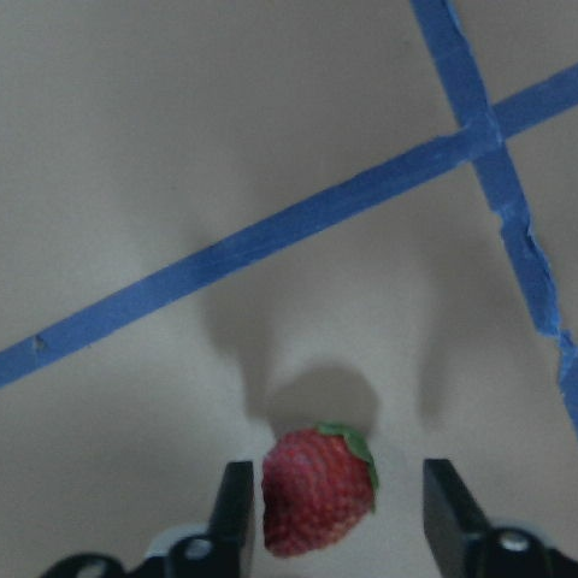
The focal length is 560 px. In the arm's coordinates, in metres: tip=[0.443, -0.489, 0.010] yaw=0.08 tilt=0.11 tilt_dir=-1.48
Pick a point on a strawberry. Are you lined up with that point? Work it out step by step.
Strawberry: pixel (319, 482)
Spot straight below the gripper: (338, 492)
Gap right in the picture ≈ -0.006 m
Gap up in the picture ≈ 0.006 m
Picture right, in the arm's axes = (cos(yaw), sin(yaw)) = (cos(0.08), sin(0.08)) = (0.997, 0.080)
Picture up, in the arm's axes = (-sin(yaw), cos(yaw)) = (-0.080, 0.997)
Move = gap right × picture right + gap up × picture up = -0.006 × (0.997, 0.080) + 0.006 × (-0.080, 0.997) = (-0.006, 0.006) m
Goal = tip + move = (0.443, -0.489) + (-0.006, 0.006) = (0.437, -0.483) m
Length of the move = √((-0.006)² + 0.006²) = 0.008 m
Lined up (within 0.02 m)? 0.008 < 0.02, so yes
